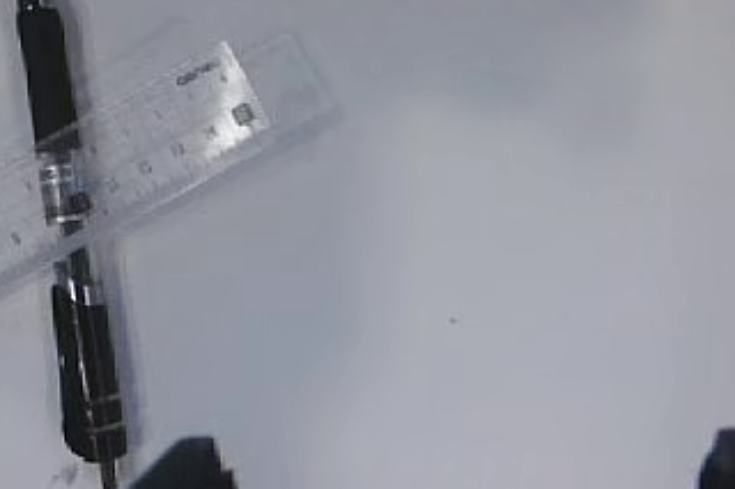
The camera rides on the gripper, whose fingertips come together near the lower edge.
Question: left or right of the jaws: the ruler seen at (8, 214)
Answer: left

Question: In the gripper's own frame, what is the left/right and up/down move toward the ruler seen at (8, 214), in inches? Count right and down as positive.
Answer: [-4.6, 1.9]

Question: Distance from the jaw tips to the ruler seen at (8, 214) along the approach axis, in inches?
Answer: 7.2

